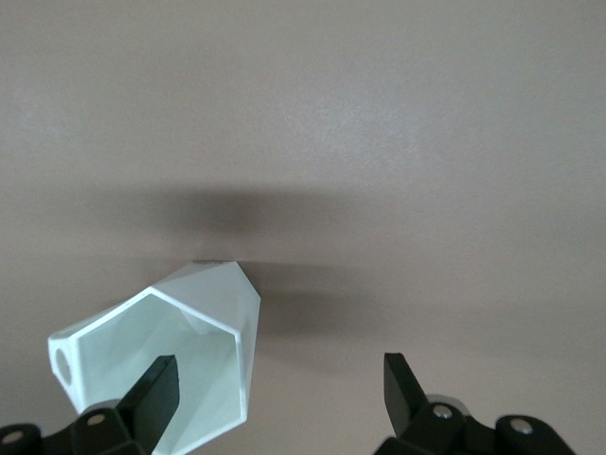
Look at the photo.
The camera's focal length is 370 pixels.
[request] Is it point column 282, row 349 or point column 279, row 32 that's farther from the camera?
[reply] The farther one is point column 282, row 349.
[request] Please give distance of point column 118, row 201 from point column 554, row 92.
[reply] My estimate is 30.0 centimeters.
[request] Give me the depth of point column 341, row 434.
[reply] Close to 28.1 centimeters.
